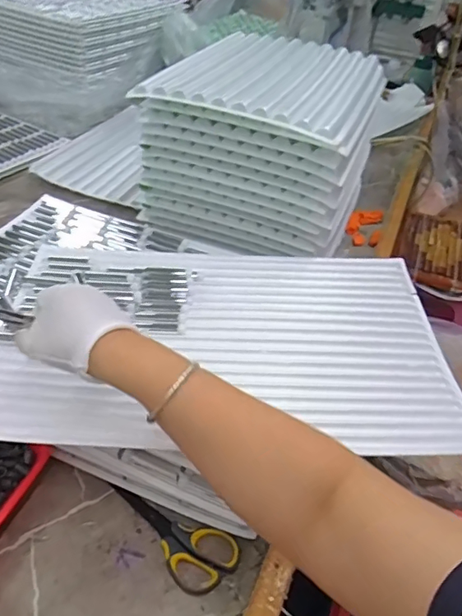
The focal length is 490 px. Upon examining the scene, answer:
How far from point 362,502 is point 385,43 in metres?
1.844

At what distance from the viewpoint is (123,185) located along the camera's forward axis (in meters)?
0.991

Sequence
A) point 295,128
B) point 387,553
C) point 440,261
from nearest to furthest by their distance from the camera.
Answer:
point 387,553, point 295,128, point 440,261

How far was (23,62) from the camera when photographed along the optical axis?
118.2 cm

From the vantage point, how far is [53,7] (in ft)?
3.799

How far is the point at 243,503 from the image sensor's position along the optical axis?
35.9cm

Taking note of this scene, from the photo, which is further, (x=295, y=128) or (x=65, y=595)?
(x=295, y=128)

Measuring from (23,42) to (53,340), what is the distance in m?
1.065

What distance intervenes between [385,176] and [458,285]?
1.140 feet

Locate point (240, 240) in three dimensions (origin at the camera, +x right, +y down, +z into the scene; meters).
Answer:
(0.015, -0.109, 0.787)

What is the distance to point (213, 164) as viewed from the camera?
725 millimetres

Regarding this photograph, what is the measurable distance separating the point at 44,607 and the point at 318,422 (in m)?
0.301

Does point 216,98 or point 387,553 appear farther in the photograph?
point 216,98

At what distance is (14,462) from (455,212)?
171.8cm

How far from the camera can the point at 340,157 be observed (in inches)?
25.24

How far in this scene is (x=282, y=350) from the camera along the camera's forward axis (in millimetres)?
558

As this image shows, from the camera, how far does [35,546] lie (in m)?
0.478

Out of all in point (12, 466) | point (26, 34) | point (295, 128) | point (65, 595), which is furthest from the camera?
point (26, 34)

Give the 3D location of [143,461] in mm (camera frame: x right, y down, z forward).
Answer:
(-90, 157, 504)

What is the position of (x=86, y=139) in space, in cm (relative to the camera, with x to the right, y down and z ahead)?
(-33.4, -39.1, 113.6)

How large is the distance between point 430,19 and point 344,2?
86.5 cm

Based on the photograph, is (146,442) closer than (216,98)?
Yes

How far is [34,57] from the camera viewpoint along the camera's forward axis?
3.825ft
